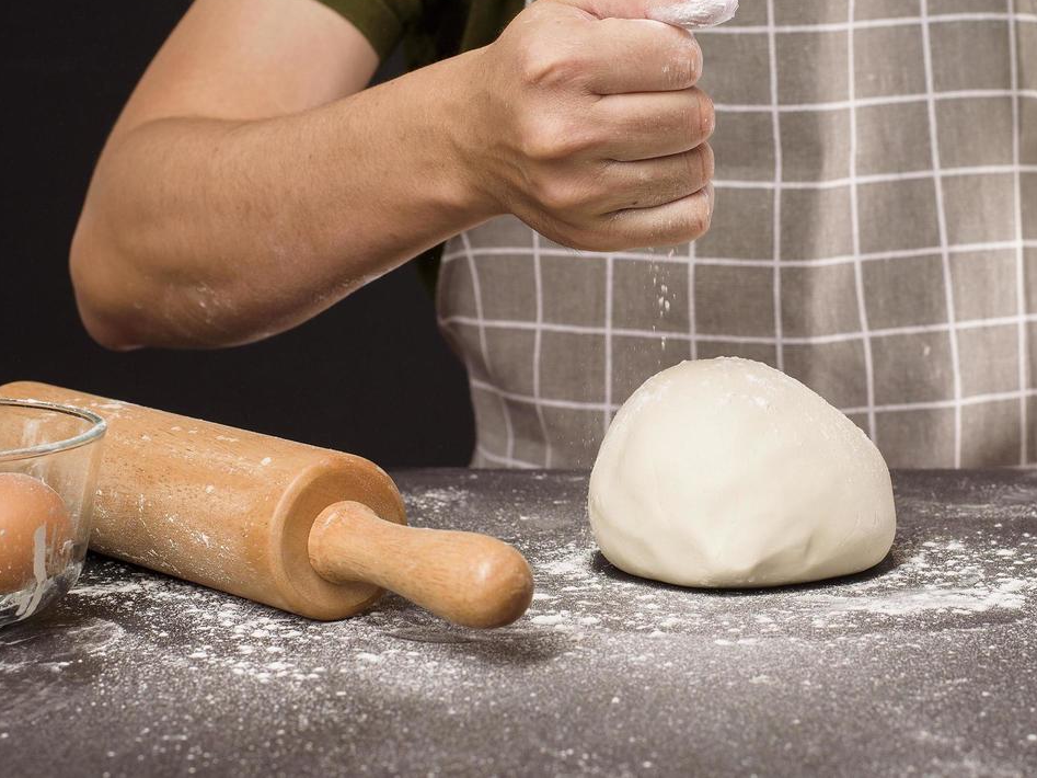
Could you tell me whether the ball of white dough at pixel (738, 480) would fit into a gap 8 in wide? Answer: yep
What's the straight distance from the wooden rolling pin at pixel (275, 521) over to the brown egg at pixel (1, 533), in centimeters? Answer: The distance is about 10.5 cm.
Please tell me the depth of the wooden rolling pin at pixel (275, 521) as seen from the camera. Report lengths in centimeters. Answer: Roughly 103.3 cm from the viewpoint.
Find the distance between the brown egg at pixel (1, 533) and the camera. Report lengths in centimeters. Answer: Around 98.8 cm.
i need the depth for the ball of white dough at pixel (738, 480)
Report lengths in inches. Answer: That's 42.8 in.
